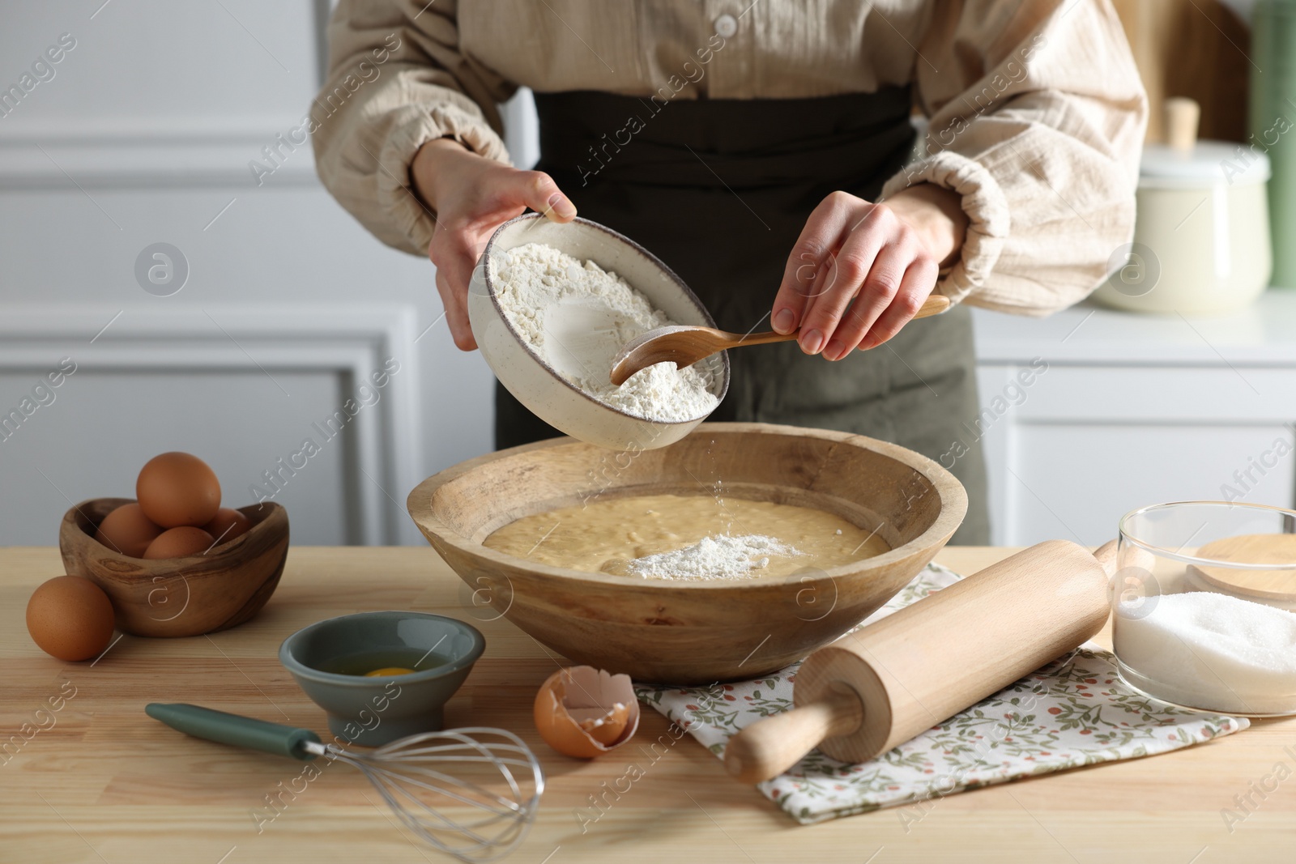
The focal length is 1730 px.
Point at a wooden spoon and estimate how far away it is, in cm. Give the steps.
Position in the image: (710, 343)
Endpoints: (612, 362), (949, 302)
Apparent span = √((949 − 612)² + (362 − 302)²) = 342 px
Physical span ≈ 22.2 cm
Distance = focal length × physical span ÷ apparent span = 1730 × 22.2 ÷ 342 = 112.3 cm
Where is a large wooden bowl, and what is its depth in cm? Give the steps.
Position in the image: (691, 606)
Endpoints: (442, 556), (952, 533)
Apparent span = √((952 − 442)² + (556 − 533)²) = 511 px
Physical span ≈ 31.0 cm
Distance = focal length × physical span ÷ apparent span = 1730 × 31.0 ÷ 511 = 105.0 cm
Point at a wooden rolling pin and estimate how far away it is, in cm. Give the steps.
Position in the image: (931, 661)
Endpoints: (725, 766), (1114, 563)
Apparent span = √((1114 − 725)² + (766 − 563)²) = 439 px
Physical span ≈ 25.0 cm
Distance = focal length × physical span ÷ apparent span = 1730 × 25.0 ÷ 439 = 98.5 cm
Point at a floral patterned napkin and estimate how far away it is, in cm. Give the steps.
Position in the image: (952, 746)
Endpoints: (641, 700), (1247, 721)
Apparent span = √((1247 − 641)² + (721 − 700)²) = 606 px
Physical span ≈ 35.2 cm
Distance = focal length × physical span ÷ apparent span = 1730 × 35.2 ÷ 606 = 100.5 cm
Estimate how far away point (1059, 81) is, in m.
1.325
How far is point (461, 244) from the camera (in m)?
1.208
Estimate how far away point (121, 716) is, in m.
1.051
